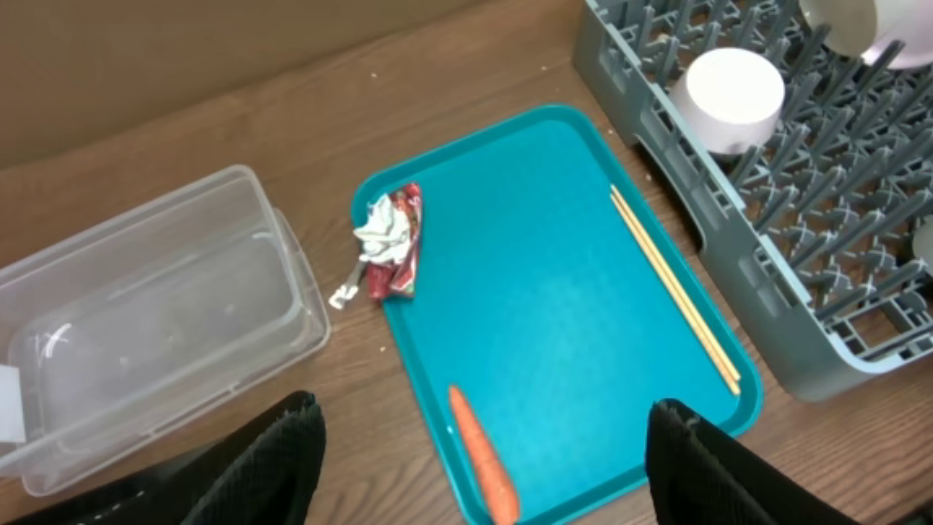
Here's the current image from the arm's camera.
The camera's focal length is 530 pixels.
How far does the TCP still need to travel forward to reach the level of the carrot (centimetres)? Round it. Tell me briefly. About 25cm, forward only.
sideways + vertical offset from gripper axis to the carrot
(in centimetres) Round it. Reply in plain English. 1cm to the right and 32cm down to line up with the carrot.
